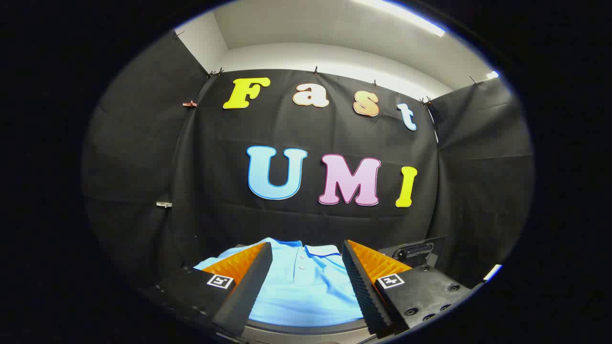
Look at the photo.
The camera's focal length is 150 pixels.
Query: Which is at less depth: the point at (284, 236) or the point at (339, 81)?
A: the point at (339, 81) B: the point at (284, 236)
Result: B
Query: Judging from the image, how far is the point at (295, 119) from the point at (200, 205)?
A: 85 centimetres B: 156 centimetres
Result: A
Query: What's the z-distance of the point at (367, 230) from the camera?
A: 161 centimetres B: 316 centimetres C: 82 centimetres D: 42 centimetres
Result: C
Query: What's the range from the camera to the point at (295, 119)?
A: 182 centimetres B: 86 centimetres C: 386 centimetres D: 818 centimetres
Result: B
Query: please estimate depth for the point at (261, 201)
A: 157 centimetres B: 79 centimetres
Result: B
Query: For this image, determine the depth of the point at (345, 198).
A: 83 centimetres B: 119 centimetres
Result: A
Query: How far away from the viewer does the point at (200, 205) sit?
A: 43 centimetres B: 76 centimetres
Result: B
